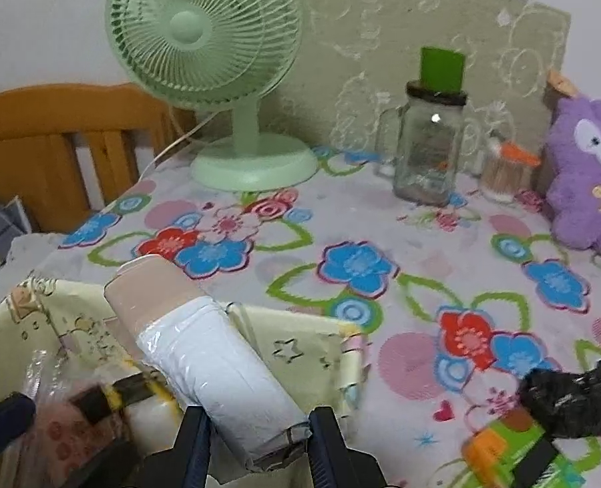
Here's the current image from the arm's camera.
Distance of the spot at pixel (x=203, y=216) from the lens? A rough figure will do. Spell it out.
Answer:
Forty-six centimetres.
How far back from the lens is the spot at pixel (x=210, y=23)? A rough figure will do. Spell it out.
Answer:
Thirty-five centimetres.
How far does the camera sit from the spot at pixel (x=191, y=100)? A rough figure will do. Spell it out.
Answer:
Forty-three centimetres.
